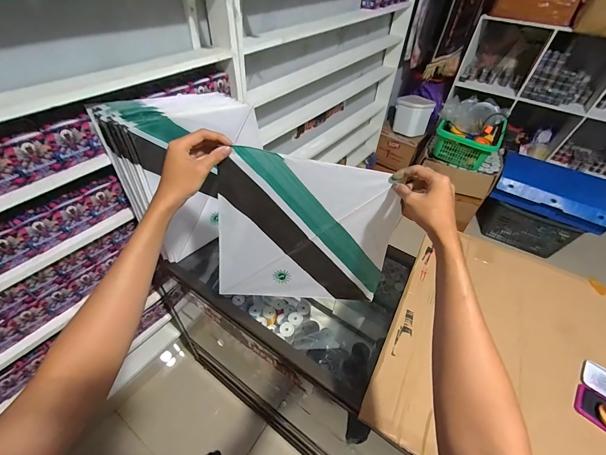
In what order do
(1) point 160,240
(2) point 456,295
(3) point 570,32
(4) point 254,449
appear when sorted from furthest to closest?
(3) point 570,32
(4) point 254,449
(1) point 160,240
(2) point 456,295

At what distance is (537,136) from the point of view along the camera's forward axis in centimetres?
222.1

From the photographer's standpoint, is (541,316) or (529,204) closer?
(541,316)

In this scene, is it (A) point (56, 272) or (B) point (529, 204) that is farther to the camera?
(B) point (529, 204)

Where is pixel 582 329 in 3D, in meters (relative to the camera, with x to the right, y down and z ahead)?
(0.671, 0.245, 0.688)

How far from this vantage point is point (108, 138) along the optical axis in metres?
0.659

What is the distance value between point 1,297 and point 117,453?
3.765ft

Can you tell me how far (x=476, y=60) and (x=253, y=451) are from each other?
2902mm

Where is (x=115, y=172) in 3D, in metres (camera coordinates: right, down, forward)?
(-0.489, -0.142, 0.749)

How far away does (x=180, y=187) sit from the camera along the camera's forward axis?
41.1 centimetres

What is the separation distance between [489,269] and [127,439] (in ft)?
5.700

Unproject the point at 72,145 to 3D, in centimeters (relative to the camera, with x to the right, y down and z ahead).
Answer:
(-52.2, -18.4, 64.9)

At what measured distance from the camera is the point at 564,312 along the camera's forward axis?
71.3cm

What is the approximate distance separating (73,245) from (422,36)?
217.4 centimetres

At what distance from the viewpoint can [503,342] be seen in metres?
0.663

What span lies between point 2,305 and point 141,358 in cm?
63.4

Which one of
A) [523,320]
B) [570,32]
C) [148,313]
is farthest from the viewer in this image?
[570,32]

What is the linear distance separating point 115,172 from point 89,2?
367 millimetres

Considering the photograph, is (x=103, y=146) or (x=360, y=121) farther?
(x=360, y=121)

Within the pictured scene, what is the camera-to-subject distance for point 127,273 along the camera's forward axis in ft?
1.236

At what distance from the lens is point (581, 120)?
1947 millimetres

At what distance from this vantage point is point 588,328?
0.690 metres

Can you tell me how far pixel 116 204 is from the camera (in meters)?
0.793
